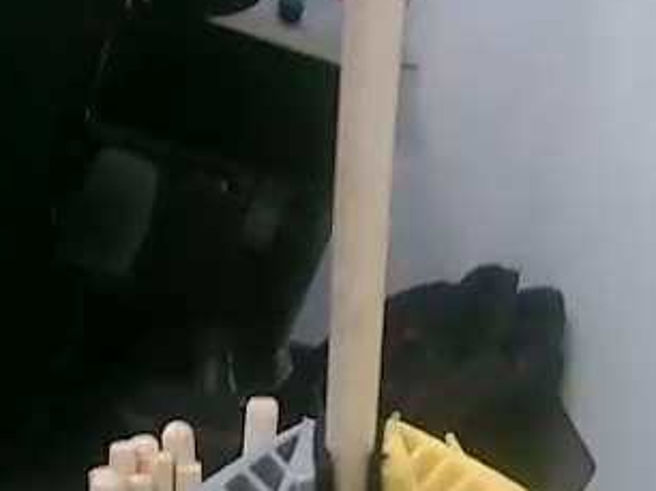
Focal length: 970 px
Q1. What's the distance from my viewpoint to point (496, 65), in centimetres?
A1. 144.3 cm

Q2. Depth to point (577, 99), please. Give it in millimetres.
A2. 1241 mm

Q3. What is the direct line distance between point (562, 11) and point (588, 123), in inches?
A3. 7.2 in

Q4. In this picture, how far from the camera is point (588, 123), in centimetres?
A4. 121.4 cm

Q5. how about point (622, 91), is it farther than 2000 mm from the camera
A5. no

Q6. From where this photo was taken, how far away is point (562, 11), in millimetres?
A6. 1300 mm

